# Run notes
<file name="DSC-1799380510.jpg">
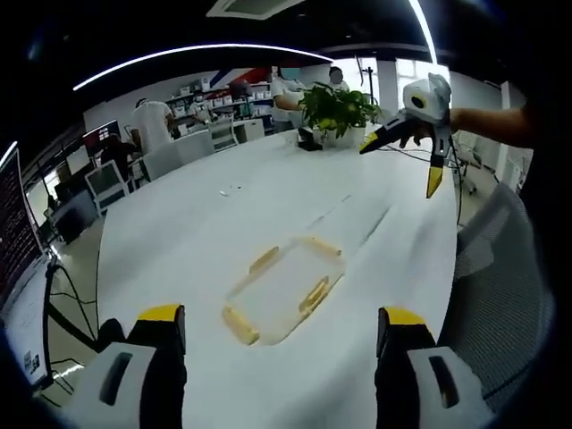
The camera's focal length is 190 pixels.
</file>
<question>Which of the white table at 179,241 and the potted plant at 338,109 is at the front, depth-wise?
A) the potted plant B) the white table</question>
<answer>B</answer>
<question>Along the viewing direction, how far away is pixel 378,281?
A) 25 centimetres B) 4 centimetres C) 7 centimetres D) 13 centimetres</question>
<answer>A</answer>
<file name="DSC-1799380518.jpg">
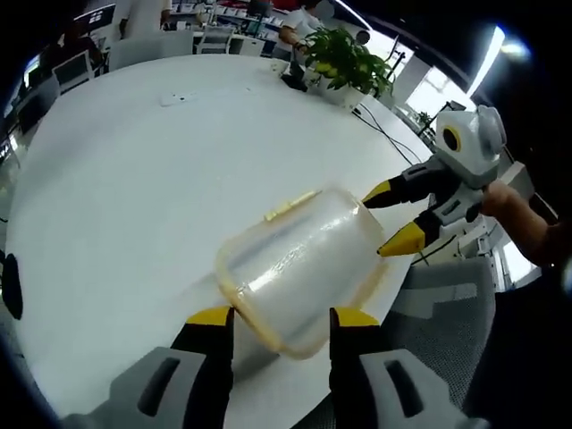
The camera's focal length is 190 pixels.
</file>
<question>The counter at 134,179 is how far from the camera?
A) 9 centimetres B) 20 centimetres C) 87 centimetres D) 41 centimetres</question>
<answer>B</answer>
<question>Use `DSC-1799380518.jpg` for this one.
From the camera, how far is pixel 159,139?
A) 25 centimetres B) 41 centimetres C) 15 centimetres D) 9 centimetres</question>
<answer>A</answer>
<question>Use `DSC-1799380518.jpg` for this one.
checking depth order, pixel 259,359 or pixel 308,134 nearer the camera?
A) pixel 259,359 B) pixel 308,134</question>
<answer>A</answer>
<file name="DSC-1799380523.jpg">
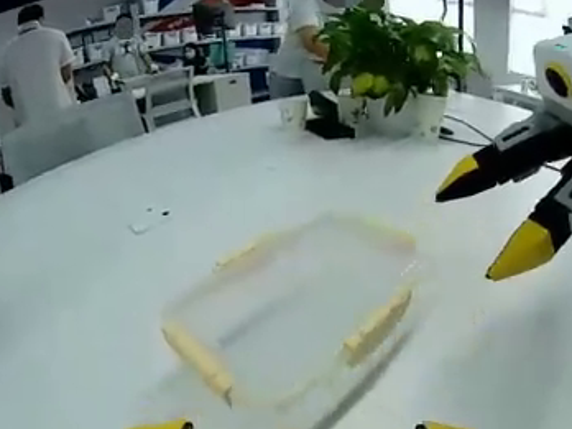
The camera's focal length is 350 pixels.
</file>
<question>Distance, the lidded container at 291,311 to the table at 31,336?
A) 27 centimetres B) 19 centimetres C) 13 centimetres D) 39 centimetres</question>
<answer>A</answer>
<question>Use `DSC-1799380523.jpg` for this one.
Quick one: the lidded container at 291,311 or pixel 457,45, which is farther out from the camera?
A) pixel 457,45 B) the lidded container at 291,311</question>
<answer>A</answer>
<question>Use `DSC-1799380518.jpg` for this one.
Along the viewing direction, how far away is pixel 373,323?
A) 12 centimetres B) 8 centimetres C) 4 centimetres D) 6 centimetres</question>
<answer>B</answer>
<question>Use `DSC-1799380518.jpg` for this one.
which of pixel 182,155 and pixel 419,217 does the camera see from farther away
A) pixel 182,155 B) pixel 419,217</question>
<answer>A</answer>
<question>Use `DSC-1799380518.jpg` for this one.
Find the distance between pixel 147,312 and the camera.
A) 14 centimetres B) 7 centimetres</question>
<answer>A</answer>
